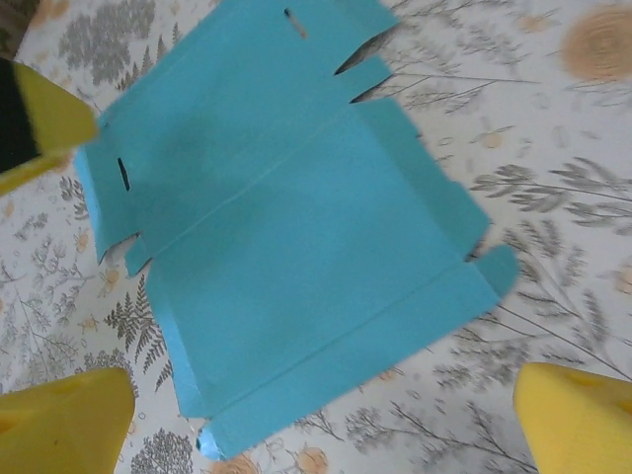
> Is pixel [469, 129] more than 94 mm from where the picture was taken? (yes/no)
Yes.
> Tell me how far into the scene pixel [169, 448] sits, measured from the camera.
Roughly 267 mm.
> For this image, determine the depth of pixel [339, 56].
Roughly 280 mm.
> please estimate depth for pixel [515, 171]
Roughly 215 mm.
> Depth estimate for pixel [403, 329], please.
Roughly 221 mm.
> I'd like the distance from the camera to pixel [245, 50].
Roughly 323 mm.
